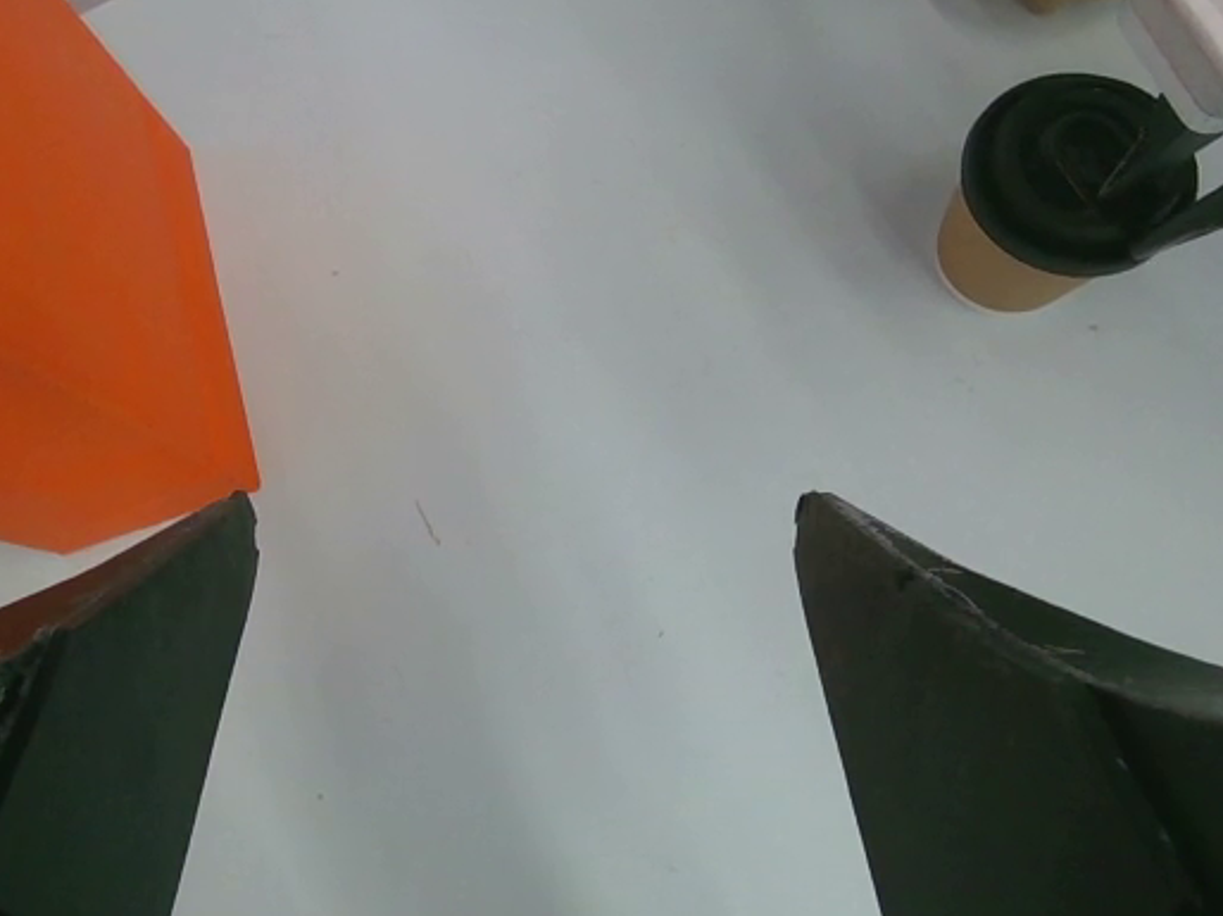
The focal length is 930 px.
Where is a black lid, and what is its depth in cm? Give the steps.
Position in the image: (1055, 136)
Edges: (1001, 98), (1143, 235)
Apparent span = √((1143 − 1001)² + (235 − 98)²) = 197 px
True span ≈ 7.9 cm
Depth = focal length × true span ÷ apparent span = 930 × 7.9 ÷ 197 = 37.3 cm
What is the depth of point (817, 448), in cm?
44.7
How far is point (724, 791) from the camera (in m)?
0.410
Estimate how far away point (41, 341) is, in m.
0.295
